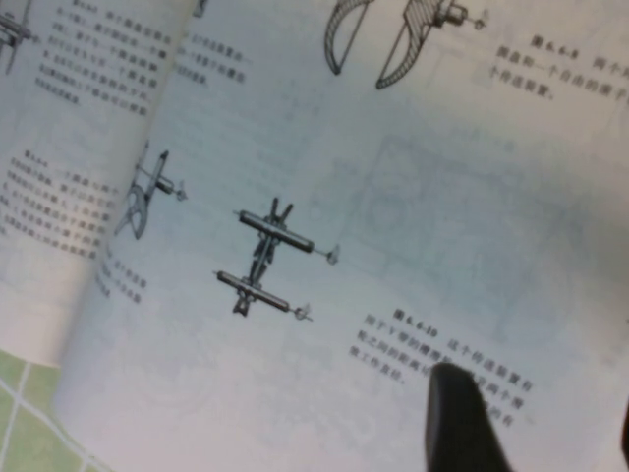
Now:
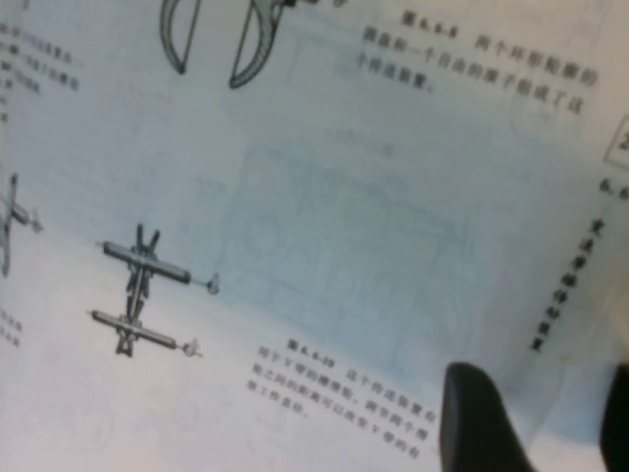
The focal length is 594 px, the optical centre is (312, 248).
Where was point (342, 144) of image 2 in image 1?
[468, 138]
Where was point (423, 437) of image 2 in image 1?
[518, 405]
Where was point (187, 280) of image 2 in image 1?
[310, 249]
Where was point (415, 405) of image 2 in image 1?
[513, 375]
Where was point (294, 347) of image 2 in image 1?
[400, 317]
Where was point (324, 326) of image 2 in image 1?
[432, 298]
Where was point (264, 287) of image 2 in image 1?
[380, 260]
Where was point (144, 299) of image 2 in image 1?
[268, 264]
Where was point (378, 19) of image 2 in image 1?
[511, 41]
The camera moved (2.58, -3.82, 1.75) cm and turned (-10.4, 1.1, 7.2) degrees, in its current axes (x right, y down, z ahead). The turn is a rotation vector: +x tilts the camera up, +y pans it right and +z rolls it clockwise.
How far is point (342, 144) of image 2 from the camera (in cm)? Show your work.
In image 1: (468, 138)
Lens distortion: small
Without the rotation = (468, 138) rotated by (10.4, -1.1, -7.2) degrees = (441, 3)
Parallax in y = 3 - 144 = -141 px
Pixels from centre = 3 - 248 = -245 px
Depth = (focal length · move down - pixels from centre · move ahead) / parallax = (594 · (-3.82) - (-245) · 1.75) / (-141) = (-2269.08 - (-428.75)) / (-141) = -1840.33 / (-141) = 13.1 cm
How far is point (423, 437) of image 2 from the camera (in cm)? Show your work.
In image 1: (518, 405)
Lens distortion: small
Without the rotation = (518, 405) rotated by (10.4, -1.1, -7.2) degrees = (511, 268)
Parallax in y = 268 - 437 = -169 px
Pixels from centre = 268 - 248 = 20 px
Depth = (focal length · move down - pixels from centre · move ahead) / parallax = (594 · (-3.82) - 20 · 1.75) / (-169) = (-2269.08 - 35) / (-169) = -2304.08 / (-169) = 13.6 cm
